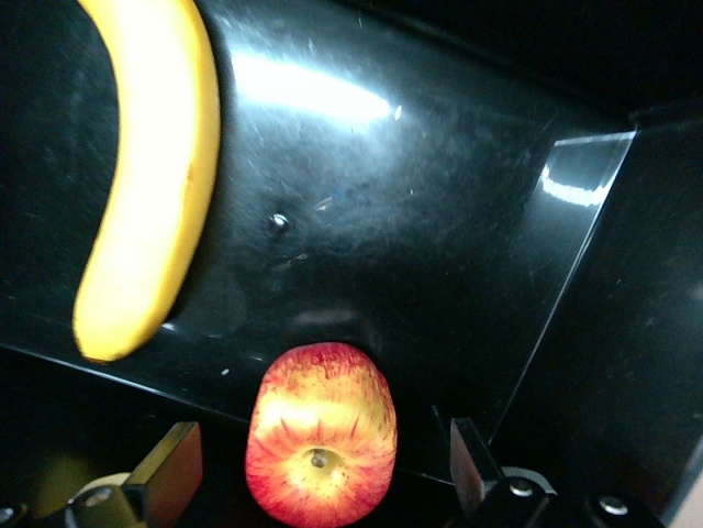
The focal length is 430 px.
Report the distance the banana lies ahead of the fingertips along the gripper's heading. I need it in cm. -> 1.2
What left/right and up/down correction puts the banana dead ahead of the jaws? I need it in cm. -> left by 6.6 and up by 14.9
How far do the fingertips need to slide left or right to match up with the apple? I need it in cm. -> left by 0.2
